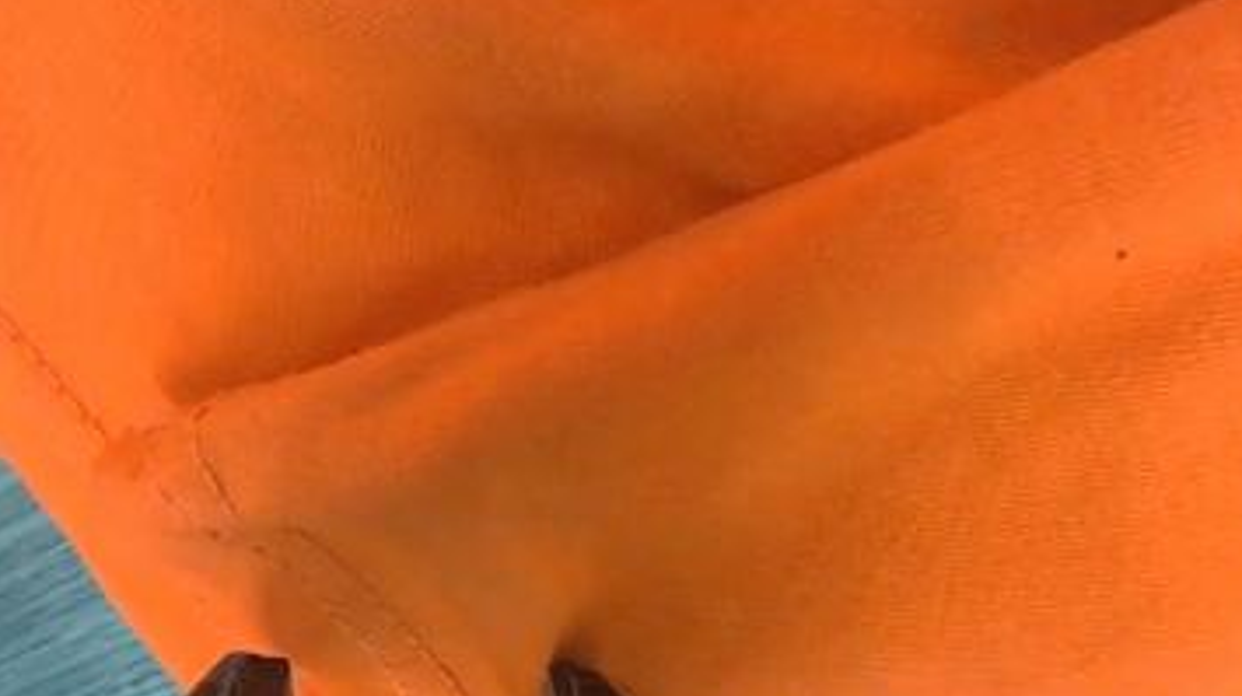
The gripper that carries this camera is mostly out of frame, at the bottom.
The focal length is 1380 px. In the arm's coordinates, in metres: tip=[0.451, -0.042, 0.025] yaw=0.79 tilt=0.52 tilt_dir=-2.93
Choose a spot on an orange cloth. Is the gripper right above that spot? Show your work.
Orange cloth: at (848, 208)
Spot straight below the gripper: (422, 677)
Gap right in the image ≈ 0.036 m
Gap up in the image ≈ 0.061 m
Image right, in the arm's axes = (cos(yaw), sin(yaw)) = (cos(0.79), sin(0.79)) = (0.704, 0.710)
Image up, in the arm's axes = (-sin(yaw), cos(yaw)) = (-0.710, 0.704)
Move = gap right × image right + gap up × image up = 0.036 × (0.704, 0.710) + 0.061 × (-0.710, 0.704) = (-0.018, 0.069) m
New position = tip + move = (0.451, -0.042) + (-0.018, 0.069) = (0.433, 0.027) m
Length of the move = √((-0.018)² + 0.069²) = 0.071 m
Lined up (within 0.02 m)? 0.071 ≥ 0.02, so no
